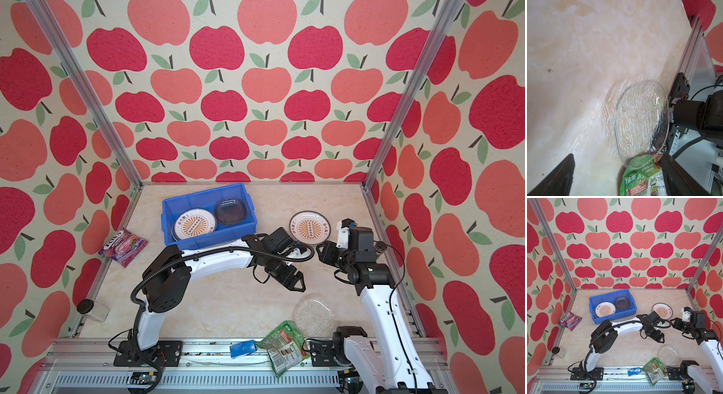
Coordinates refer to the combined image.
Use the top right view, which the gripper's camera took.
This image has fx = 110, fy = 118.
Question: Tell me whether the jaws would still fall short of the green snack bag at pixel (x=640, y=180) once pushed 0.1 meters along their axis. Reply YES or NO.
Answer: NO

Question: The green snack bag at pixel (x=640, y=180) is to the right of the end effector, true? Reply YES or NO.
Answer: YES

